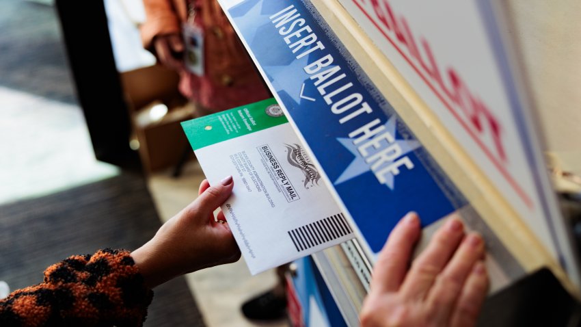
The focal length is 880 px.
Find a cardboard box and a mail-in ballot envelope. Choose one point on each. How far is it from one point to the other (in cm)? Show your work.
Cardboard box: at (153, 118), depth: about 243.8 cm
Mail-in ballot envelope: at (266, 184), depth: about 130.9 cm
Gap in the image plane: about 37.9 cm
Depth gap = 243.8 - 130.9 = 112.9 cm
Straight-line distance = sqrt(gap in the image plane^2 + depth gap^2) = sqrt(37.9^2 + 112.9^2) = 119.1 cm
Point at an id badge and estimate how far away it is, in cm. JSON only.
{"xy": [193, 48], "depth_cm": 201.4}
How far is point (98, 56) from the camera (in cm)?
235.6
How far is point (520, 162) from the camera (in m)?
1.055
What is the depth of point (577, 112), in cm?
141.8
